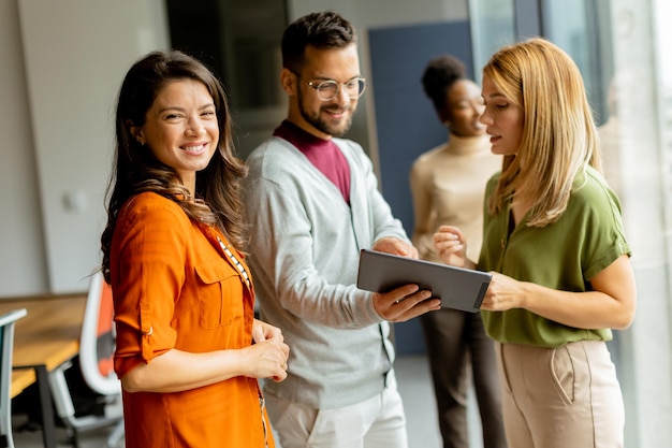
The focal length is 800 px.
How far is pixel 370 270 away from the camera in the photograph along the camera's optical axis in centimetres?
159

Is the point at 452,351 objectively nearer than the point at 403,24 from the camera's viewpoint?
Yes

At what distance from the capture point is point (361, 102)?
18.6 feet

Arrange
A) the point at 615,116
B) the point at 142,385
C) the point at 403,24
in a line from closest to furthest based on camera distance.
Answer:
the point at 142,385 < the point at 615,116 < the point at 403,24

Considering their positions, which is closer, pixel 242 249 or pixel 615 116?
pixel 242 249

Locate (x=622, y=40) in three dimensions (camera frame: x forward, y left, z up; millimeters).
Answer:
(2273, -812, 521)

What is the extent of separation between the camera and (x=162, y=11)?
5.75 metres

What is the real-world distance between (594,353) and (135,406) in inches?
39.1

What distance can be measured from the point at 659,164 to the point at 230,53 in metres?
4.98

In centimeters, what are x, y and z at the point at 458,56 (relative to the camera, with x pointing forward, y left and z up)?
(505, -77, 106)

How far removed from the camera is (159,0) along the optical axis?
225 inches

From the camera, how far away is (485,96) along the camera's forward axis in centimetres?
188

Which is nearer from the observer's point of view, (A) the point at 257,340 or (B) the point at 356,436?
(A) the point at 257,340

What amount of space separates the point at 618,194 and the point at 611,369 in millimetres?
766

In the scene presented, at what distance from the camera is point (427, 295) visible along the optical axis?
1661mm

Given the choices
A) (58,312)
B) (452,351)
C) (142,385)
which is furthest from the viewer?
(58,312)

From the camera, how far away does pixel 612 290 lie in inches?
67.7

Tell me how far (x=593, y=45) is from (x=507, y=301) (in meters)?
1.20

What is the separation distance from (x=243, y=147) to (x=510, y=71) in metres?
4.99

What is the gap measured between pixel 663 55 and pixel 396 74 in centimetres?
313

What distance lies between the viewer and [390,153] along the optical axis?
5230mm

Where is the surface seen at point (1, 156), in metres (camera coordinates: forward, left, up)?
(5.69, 2.38, 0.48)

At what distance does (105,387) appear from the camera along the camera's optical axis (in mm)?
3432
